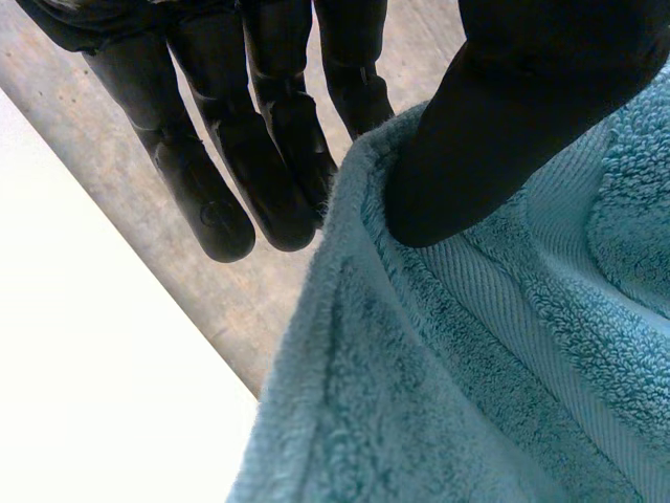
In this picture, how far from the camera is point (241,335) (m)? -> 0.675 m
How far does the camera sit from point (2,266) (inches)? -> 22.4 in
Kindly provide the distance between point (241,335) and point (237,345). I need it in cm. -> 1.8 cm
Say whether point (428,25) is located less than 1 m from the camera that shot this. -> yes
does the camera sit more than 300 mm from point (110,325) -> yes
